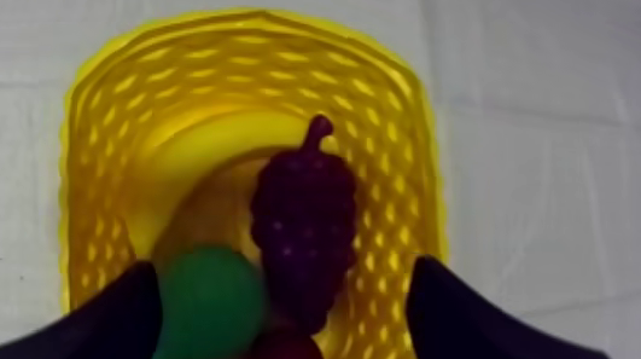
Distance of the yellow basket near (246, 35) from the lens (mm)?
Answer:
Around 231mm.
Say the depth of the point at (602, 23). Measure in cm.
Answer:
It's 43.0cm away.
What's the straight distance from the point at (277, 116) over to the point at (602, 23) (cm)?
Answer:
Best guess: 39.2cm.
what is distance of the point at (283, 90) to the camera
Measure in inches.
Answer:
11.0in from the camera.
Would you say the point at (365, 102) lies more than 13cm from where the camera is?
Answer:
yes
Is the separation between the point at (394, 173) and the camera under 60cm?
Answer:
yes
